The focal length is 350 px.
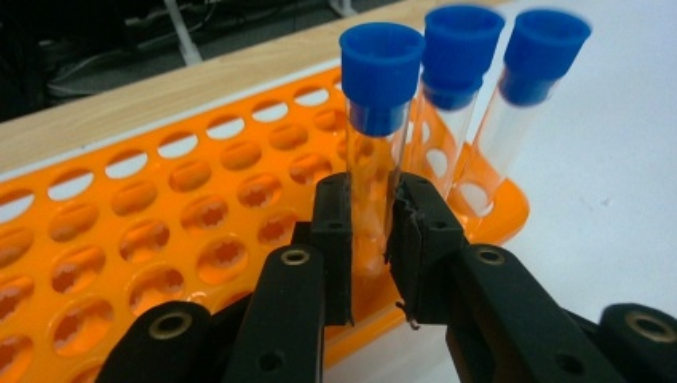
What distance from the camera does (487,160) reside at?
11.1cm

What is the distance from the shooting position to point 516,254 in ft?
0.551

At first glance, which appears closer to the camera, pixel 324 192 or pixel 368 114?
pixel 368 114

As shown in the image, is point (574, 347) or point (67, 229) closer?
point (574, 347)

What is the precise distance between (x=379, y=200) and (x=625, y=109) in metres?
0.246

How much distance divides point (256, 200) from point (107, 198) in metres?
0.060

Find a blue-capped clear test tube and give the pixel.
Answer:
(380,120)

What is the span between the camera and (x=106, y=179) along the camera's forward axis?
0.474 feet

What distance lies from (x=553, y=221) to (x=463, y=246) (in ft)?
0.441

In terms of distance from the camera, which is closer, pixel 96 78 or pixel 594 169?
pixel 594 169

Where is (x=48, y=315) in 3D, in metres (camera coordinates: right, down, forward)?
(-0.093, 0.040, 0.111)

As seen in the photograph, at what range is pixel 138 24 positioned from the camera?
68.20 inches

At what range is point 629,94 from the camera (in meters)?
0.241

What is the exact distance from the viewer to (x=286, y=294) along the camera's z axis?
2.40 inches

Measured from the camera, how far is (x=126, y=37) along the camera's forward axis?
1.269 metres

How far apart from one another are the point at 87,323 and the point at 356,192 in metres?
0.099

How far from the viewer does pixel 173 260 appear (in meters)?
0.120

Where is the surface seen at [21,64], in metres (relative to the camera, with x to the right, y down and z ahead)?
(-1.172, -0.473, 1.274)
